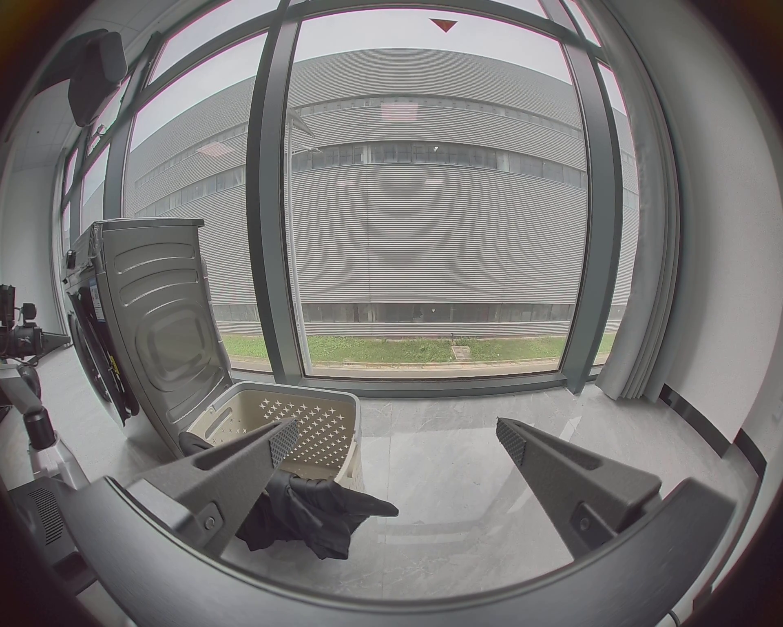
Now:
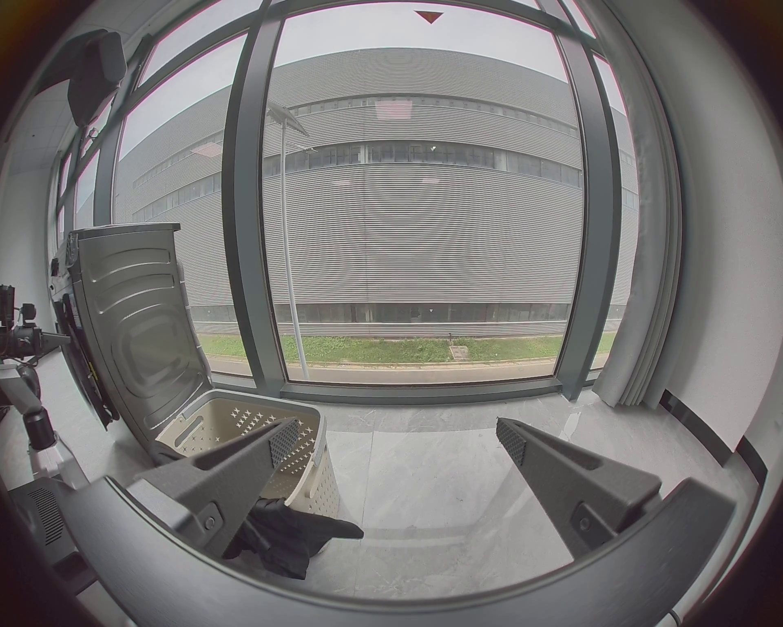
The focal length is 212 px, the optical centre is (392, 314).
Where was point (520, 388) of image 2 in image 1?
[527, 382]
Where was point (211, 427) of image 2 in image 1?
[239, 419]
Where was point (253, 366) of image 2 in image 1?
[273, 361]
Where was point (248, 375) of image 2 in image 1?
[267, 371]
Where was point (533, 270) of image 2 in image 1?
[540, 271]
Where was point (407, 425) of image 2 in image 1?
[422, 416]
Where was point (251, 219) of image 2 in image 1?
[273, 217]
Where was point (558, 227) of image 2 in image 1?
[563, 231]
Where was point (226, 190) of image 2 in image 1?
[251, 188]
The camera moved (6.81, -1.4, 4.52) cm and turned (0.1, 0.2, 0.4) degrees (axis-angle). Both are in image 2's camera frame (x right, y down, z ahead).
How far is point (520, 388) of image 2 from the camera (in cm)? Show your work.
Match in image 1: (527, 382)
Lens distortion: too large to triangulate
Depth by eye ≈ 90.1 cm
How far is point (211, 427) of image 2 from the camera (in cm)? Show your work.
Match in image 1: (239, 419)
Lens distortion: too large to triangulate
Depth by eye ≈ 42.1 cm
